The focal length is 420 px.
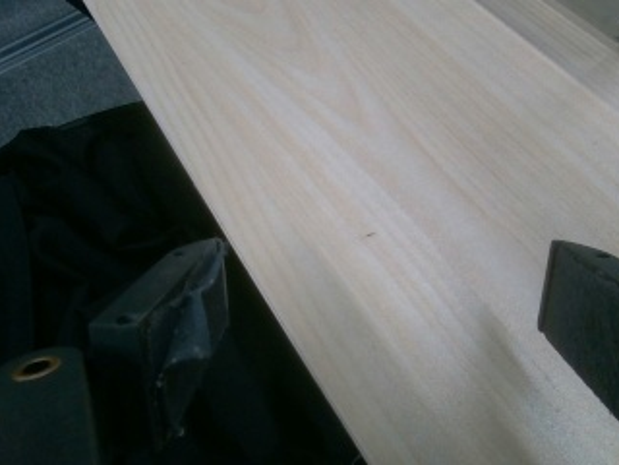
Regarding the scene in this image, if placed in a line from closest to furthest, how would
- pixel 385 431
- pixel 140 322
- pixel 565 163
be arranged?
pixel 140 322 < pixel 385 431 < pixel 565 163

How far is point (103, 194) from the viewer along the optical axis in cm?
27.0

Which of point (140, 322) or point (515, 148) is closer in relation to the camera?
point (140, 322)

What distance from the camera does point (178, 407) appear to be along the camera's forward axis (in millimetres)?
71

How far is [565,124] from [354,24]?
9.3 cm

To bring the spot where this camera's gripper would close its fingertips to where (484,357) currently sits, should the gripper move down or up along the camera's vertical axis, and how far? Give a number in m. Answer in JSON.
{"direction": "down", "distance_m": 0.029}

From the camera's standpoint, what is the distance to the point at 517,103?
0.147m

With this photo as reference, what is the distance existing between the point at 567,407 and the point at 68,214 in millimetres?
272

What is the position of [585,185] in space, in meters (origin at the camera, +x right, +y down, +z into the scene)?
(0.091, -0.016, 0.131)

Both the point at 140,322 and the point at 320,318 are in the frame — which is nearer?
the point at 140,322

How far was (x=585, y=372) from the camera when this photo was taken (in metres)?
0.077

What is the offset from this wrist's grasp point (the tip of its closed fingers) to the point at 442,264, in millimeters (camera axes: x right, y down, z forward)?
(23, 3, 16)

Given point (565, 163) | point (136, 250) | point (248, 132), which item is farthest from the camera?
point (136, 250)

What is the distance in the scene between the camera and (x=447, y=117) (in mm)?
149

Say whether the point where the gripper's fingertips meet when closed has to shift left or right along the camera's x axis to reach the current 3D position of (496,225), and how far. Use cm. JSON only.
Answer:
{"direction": "right", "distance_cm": 4.2}

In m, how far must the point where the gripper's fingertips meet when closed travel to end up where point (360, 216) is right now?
0.029

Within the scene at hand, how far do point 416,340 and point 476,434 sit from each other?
29 mm

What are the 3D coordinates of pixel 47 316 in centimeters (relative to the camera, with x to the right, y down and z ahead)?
(-13.9, 4.5, 23.6)

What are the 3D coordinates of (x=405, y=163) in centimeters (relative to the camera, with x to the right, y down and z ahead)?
(3.3, -2.4, 14.4)

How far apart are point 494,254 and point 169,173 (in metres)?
0.227

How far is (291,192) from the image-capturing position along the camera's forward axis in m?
0.145

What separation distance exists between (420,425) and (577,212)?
0.082m

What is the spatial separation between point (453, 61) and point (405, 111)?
0.031m

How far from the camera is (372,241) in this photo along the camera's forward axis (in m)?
0.134

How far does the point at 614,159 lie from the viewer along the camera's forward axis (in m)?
0.133

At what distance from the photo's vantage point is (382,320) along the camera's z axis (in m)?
0.123

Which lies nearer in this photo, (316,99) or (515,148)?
(515,148)
